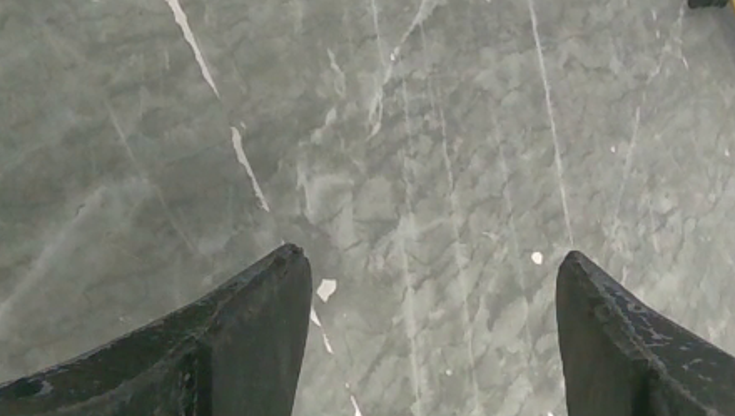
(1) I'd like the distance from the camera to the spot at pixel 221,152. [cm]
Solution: 24.6cm
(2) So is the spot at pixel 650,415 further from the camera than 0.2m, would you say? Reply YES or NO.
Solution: NO
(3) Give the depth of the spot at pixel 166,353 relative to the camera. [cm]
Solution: 9.4cm
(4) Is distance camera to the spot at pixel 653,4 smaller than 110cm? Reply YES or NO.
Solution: YES
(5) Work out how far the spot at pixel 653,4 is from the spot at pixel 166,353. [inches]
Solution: 17.6in
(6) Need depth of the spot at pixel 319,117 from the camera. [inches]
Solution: 10.8in
